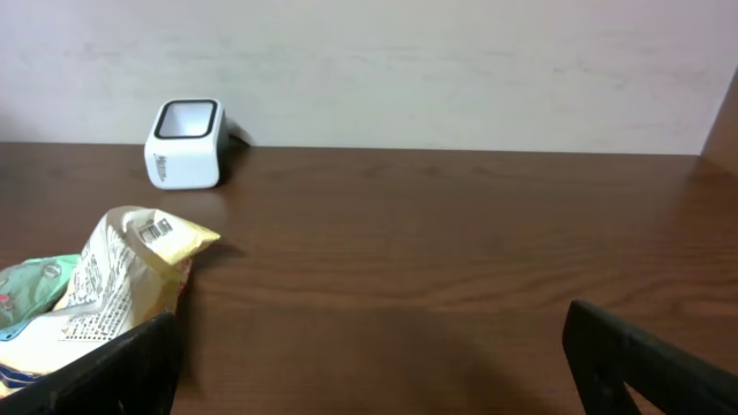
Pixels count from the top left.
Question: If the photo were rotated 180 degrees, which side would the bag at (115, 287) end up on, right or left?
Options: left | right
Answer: right

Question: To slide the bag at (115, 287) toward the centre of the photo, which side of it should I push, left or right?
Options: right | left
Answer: left

